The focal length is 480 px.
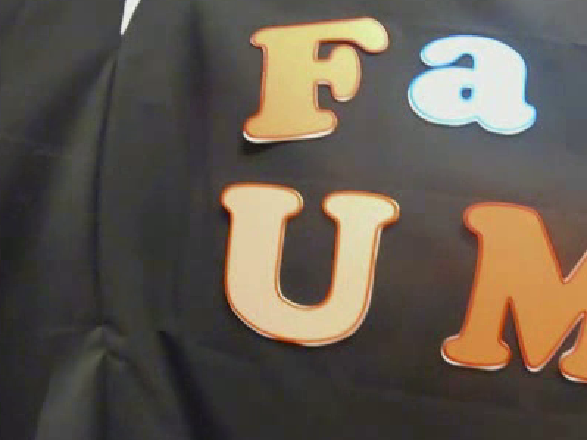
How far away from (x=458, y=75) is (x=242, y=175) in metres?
0.47

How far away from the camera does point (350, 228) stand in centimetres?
84.9

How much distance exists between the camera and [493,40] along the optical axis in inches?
31.55

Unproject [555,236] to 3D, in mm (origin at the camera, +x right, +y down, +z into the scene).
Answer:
(449, 16, 722)

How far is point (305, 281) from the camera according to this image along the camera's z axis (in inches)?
33.77

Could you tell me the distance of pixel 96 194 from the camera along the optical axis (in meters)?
0.95

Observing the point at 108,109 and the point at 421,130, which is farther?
the point at 108,109

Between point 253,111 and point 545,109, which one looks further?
point 253,111

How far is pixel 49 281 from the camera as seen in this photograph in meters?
0.80

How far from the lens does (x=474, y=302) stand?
0.74 m

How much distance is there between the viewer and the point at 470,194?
2.567ft

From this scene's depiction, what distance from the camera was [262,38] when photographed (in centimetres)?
92.1

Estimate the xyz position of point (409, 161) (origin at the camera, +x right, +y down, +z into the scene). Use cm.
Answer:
(20.6, -12.5, 82.5)

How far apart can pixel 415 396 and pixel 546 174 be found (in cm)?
50.9

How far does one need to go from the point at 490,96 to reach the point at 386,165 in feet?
0.83

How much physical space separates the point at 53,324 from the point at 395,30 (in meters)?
0.92

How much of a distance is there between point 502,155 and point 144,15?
34.21 inches

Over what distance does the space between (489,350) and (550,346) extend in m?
0.11

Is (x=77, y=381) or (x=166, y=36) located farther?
(x=166, y=36)

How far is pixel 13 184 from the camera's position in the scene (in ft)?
2.35

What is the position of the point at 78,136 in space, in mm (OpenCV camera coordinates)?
(-439, -211, 892)

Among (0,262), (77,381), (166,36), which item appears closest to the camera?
(0,262)

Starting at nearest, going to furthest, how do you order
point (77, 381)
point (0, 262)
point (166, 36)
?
point (0, 262)
point (77, 381)
point (166, 36)
